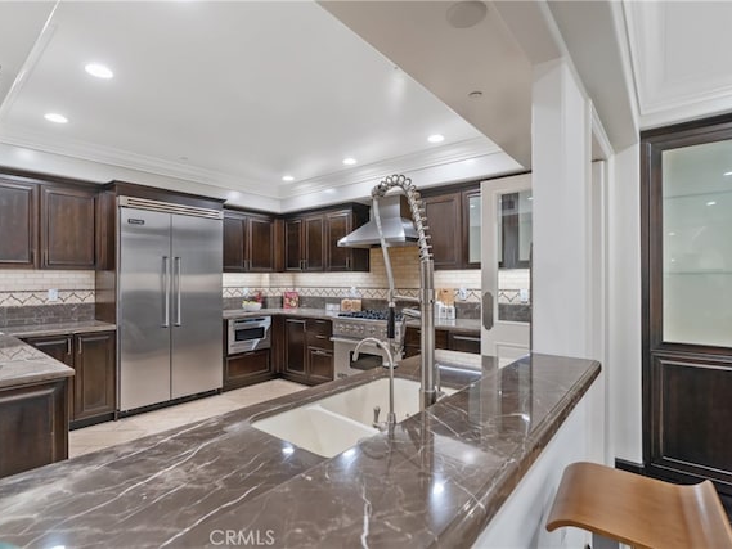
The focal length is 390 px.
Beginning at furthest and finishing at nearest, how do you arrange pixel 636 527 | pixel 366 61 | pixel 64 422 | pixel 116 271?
pixel 116 271 → pixel 366 61 → pixel 64 422 → pixel 636 527

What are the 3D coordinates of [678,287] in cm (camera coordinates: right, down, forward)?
(214, 9, 267)

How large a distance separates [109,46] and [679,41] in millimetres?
3108

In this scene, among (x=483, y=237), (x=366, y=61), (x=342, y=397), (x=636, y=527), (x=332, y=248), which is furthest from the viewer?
(x=332, y=248)

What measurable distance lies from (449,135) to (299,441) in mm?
3125

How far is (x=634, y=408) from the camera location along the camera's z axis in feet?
8.97

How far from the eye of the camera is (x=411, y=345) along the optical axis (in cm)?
396

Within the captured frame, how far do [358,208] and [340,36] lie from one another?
291 cm

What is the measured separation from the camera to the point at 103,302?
3975 mm

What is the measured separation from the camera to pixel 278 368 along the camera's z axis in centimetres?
521

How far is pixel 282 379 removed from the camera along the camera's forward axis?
17.0 ft

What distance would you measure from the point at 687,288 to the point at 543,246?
1828mm

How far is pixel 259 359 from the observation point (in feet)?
16.5

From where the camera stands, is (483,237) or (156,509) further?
(483,237)

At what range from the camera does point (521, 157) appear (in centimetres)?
275

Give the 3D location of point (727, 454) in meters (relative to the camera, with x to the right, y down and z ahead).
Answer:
(2.28, 1.14, 2.46)

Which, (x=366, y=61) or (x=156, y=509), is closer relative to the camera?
(x=156, y=509)

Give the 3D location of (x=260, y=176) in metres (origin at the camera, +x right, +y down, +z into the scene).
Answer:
(-1.37, -1.27, 5.02)

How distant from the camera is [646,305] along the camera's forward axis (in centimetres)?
273

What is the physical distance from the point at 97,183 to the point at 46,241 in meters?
0.72

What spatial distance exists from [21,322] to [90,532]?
427cm

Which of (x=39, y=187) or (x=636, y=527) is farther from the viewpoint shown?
(x=39, y=187)

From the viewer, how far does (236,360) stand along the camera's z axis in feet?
15.6
